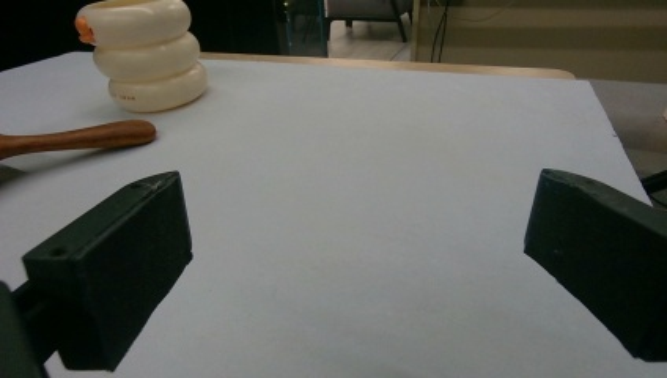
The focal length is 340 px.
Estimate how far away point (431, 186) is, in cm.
22.4
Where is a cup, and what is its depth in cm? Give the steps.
Location: (150, 52)
Edges: (97, 65), (198, 39)
Apparent size = √((198 - 97)² + (65 - 39)²) = 104 px
True size ≈ 9.9 cm
Depth = focal length · true size / apparent size = 340 · 9.9 / 104 = 32.4 cm
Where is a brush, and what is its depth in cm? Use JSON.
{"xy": [79, 137], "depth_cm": 27.7}
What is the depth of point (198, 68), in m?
0.372
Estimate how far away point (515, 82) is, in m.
0.354
